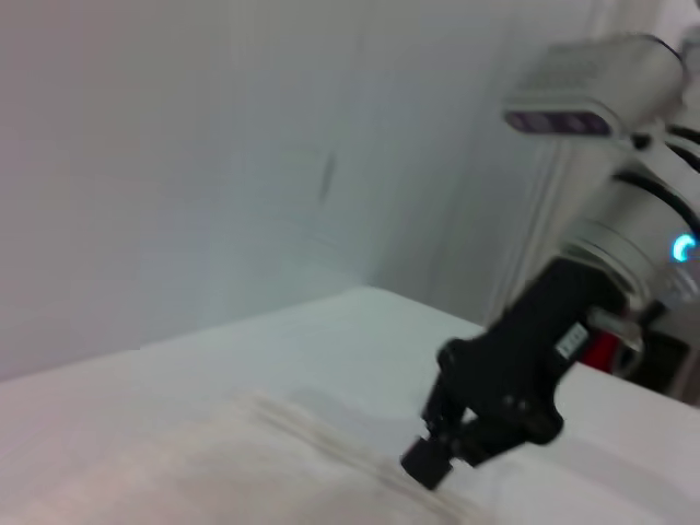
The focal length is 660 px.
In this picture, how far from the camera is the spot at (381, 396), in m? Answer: 0.47m
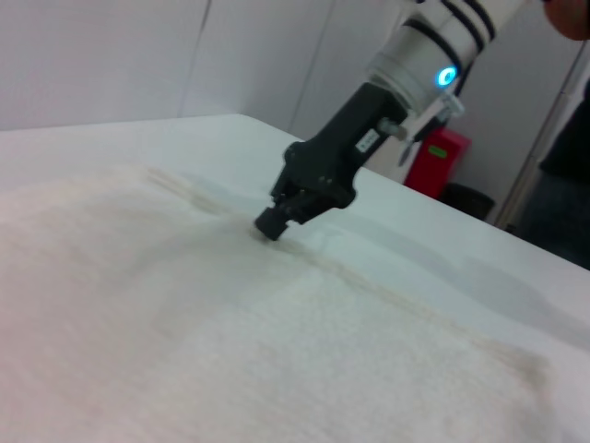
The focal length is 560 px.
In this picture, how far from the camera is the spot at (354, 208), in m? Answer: 0.63m
